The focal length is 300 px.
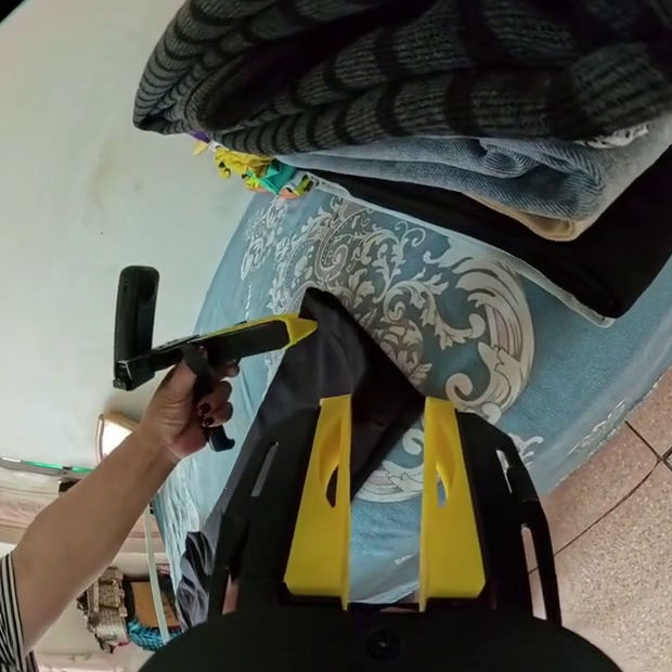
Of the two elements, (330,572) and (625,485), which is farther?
(625,485)

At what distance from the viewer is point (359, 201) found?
14.41 inches

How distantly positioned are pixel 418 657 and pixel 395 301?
0.890 ft

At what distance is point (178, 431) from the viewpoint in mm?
281

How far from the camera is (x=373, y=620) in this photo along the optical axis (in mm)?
37

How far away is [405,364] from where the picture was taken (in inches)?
9.87

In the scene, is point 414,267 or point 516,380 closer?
point 516,380

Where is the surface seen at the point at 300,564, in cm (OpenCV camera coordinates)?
(-1.0, 4.9, 5.5)

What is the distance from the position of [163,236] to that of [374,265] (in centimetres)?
83.9

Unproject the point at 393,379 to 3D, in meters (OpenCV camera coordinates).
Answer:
(0.046, 0.035, 0.241)

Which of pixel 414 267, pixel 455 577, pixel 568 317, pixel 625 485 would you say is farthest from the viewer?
pixel 625 485

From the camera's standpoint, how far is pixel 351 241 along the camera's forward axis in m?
0.376

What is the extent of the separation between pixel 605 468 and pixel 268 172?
0.849 m

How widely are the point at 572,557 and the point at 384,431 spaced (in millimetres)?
644

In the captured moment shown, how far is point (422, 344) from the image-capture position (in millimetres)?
244

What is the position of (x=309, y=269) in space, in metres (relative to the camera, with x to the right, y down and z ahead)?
(-0.039, -0.097, 0.446)

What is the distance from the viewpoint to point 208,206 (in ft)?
2.936

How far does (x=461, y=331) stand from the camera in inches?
8.62

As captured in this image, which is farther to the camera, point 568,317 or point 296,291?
point 296,291

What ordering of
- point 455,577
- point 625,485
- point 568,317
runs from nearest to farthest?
point 455,577
point 568,317
point 625,485

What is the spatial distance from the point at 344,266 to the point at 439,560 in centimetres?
34.9

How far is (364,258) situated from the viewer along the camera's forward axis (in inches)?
13.54

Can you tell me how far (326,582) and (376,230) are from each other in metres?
0.342
